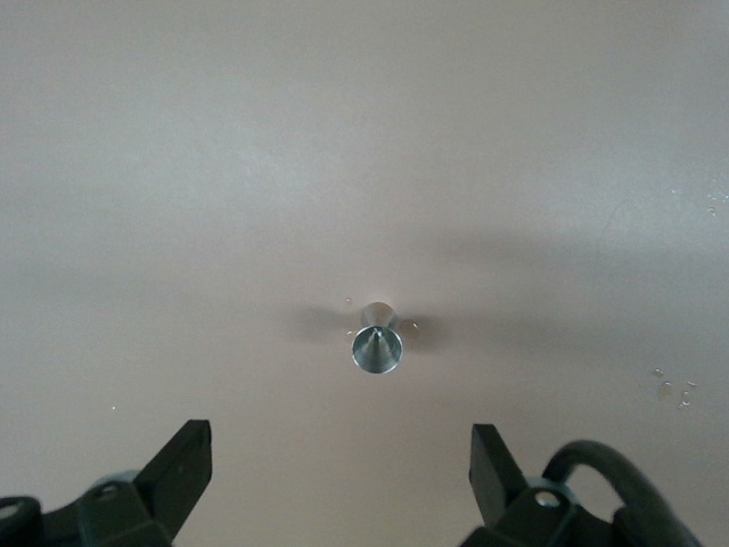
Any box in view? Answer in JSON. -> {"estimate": false}
